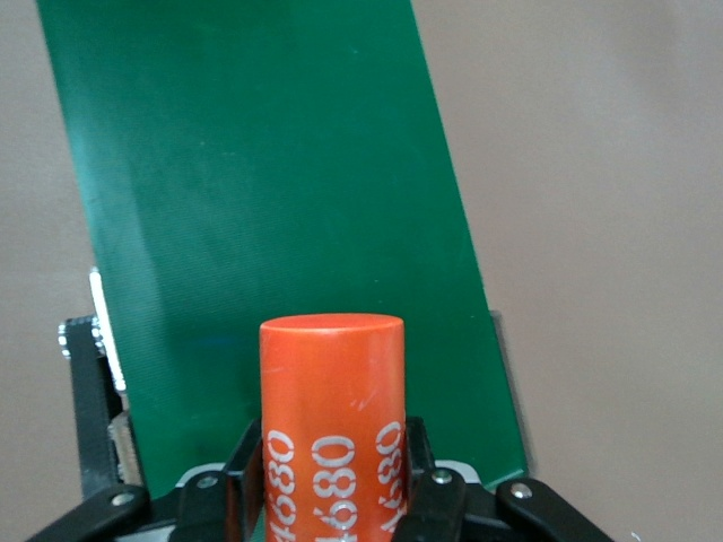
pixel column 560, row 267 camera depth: 0.288m
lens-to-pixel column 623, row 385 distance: 0.291m
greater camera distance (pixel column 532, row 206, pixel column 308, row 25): pixel column 532, row 206
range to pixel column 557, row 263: 0.288m
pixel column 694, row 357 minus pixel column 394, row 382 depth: 0.177m
